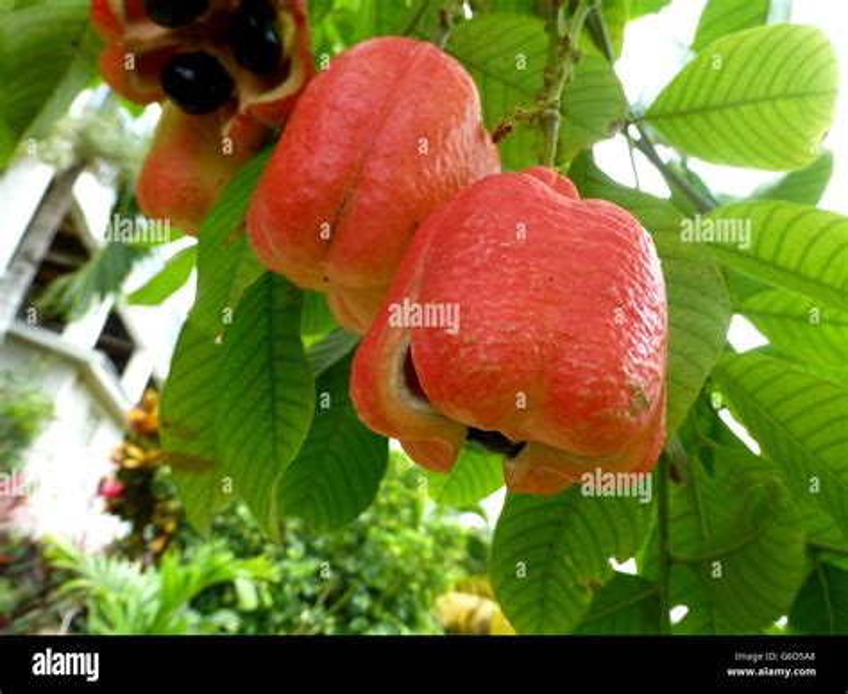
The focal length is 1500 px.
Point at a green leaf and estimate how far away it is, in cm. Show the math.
Location: (680, 287)
Endpoints: (587, 158), (705, 376)
Size in pixels = sqrt((705 - 587)^2 + (376 - 158)^2) = 248 px
Physical size ≈ 7.1 cm
Depth = focal length * physical size / size in pixels = 1500 * 7.1 / 248 = 42.9 cm
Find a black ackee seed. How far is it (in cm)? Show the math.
Location: (197, 83)
Endpoints: (163, 70), (231, 95)
Size in pixels = sqrt((231 - 163)^2 + (95 - 70)^2) = 72 px
Physical size ≈ 2.4 cm
Depth = focal length * physical size / size in pixels = 1500 * 2.4 / 72 = 50.0 cm
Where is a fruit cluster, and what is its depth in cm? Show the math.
Location: (433, 253)
Endpoints: (95, 0), (653, 462)
Size in pixels = sqrt((653 - 95)^2 + (462 - 0)^2) = 724 px
Physical size ≈ 18.0 cm
Depth = focal length * physical size / size in pixels = 1500 * 18.0 / 724 = 37.3 cm
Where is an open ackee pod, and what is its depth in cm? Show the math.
Location: (523, 337)
Endpoints: (376, 430), (652, 251)
Size in pixels = sqrt((652 - 376)^2 + (430 - 251)^2) = 329 px
Physical size ≈ 7.8 cm
Depth = focal length * physical size / size in pixels = 1500 * 7.8 / 329 = 35.6 cm
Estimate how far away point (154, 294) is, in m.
0.673
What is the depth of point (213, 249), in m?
0.476
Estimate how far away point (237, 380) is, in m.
0.483
